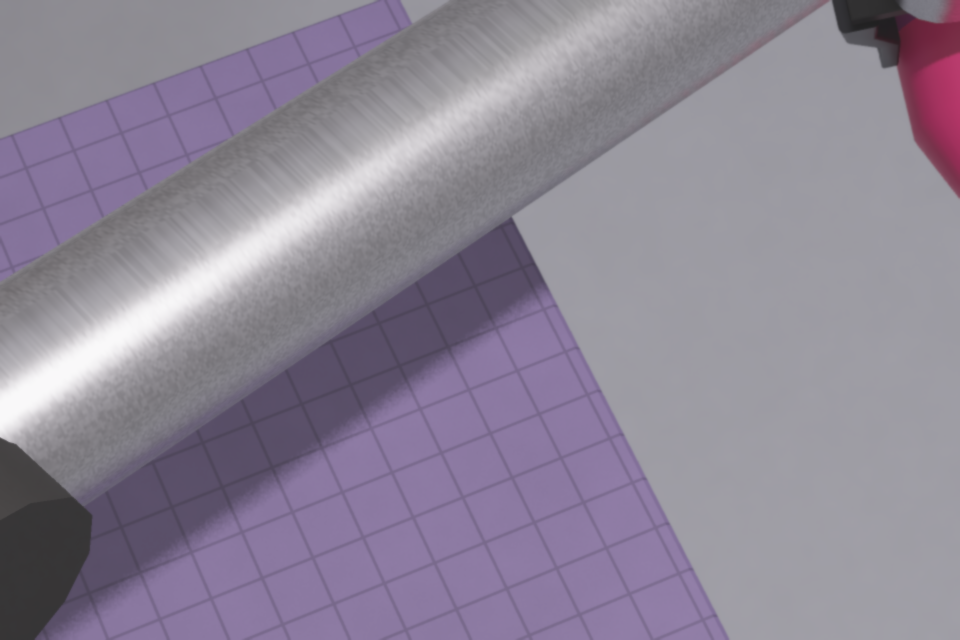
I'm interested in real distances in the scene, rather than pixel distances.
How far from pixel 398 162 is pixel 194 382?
0.07 metres

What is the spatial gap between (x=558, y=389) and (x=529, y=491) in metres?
0.04

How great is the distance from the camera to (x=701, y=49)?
0.76 metres

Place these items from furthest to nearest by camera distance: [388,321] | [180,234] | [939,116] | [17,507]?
[388,321] → [939,116] → [180,234] → [17,507]

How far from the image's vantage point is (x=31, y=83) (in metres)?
2.19

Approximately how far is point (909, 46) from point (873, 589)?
0.97 meters

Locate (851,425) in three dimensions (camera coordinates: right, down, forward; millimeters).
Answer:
(255, 72, 2057)

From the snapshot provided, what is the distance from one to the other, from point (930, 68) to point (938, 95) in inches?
0.42

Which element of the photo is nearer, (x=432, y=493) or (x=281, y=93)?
(x=432, y=493)

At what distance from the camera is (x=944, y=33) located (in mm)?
1058

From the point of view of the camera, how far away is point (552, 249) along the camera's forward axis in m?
2.12

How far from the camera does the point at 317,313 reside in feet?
2.31

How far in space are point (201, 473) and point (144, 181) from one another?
0.422ft

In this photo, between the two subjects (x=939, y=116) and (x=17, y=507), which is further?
(x=939, y=116)

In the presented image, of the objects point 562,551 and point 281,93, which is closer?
point 562,551

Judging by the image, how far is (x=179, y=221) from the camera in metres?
0.69

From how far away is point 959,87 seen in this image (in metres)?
1.05

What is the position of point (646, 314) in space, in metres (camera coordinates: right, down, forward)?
(0.116, -0.004, 2.098)

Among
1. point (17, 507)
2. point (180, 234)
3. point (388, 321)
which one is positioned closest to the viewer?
point (17, 507)

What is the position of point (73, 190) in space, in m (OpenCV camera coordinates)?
(-0.158, -0.050, 1.168)

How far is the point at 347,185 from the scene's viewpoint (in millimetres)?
704

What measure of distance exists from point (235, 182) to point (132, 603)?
0.42 meters

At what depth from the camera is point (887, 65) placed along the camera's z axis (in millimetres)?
1078
